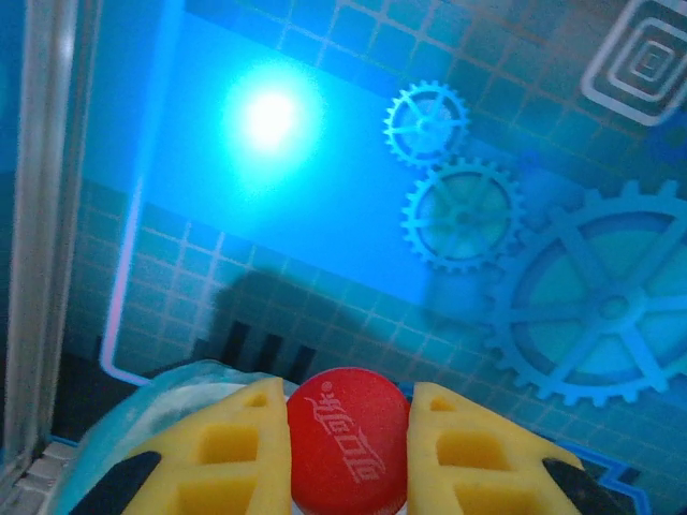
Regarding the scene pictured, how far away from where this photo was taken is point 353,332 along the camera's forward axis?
49.9cm

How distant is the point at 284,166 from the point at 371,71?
123mm

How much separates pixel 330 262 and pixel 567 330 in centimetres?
28.6

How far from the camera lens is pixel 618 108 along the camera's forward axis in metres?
0.378

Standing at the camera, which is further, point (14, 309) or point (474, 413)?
point (14, 309)

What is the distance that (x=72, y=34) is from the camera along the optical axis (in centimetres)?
36.0

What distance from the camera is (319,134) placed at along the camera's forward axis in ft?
1.331

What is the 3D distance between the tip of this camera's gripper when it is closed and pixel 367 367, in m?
0.440

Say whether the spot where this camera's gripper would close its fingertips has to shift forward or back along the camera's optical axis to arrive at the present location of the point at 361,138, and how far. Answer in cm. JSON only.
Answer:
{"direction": "forward", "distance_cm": 31.2}

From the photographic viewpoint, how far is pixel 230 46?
0.377 metres

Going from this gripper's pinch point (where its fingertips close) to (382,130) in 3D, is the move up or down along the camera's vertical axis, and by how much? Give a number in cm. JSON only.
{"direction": "up", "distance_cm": 15.6}

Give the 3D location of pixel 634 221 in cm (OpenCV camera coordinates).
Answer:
(29.7, -3.6, 42.1)

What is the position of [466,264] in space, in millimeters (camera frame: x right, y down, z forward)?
(134, 8, 454)

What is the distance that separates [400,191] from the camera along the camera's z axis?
1.394 feet

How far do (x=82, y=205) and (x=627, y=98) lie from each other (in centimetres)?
55.2

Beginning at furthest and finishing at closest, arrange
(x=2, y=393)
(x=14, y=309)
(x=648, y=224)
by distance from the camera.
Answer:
(x=2, y=393) → (x=14, y=309) → (x=648, y=224)

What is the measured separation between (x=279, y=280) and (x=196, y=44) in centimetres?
24.9

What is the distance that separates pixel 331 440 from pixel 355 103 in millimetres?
358

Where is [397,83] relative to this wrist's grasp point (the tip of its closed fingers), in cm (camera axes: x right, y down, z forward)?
(4.9, -19.4, 28.9)

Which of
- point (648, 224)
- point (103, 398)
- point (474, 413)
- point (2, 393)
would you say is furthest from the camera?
point (103, 398)

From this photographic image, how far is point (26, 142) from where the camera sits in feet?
1.241

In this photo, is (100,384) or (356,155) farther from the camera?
(100,384)

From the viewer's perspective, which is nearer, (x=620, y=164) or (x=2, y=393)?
(x=620, y=164)

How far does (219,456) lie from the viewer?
0.073 metres

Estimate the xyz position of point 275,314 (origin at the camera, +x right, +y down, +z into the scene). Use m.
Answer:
(-0.081, 0.069, 0.496)

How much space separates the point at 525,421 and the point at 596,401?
8.9cm

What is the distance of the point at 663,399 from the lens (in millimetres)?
510
